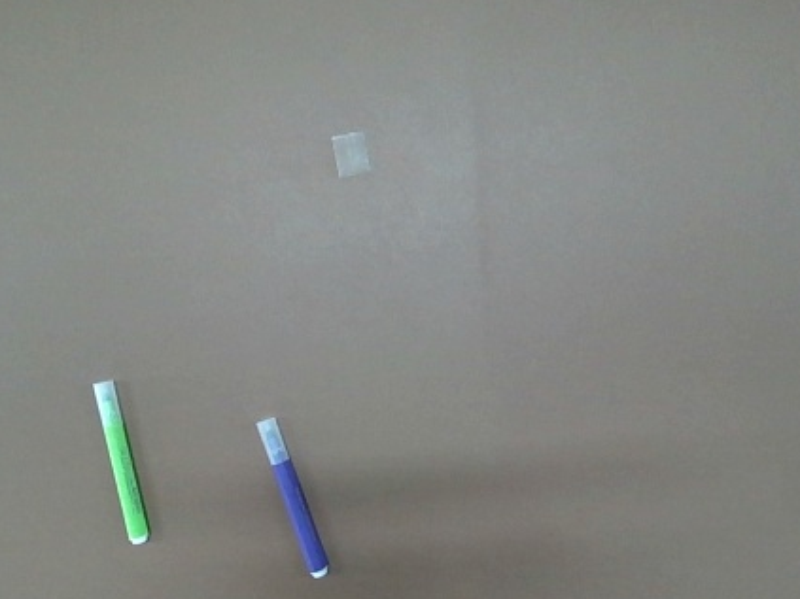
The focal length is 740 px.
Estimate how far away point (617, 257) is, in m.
0.54
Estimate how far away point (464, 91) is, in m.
0.53
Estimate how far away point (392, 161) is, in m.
0.54
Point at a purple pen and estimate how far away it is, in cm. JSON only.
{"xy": [271, 435], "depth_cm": 57.0}
